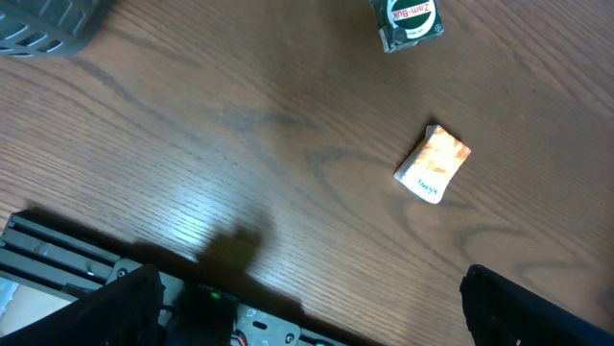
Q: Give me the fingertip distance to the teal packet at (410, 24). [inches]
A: 12 inches
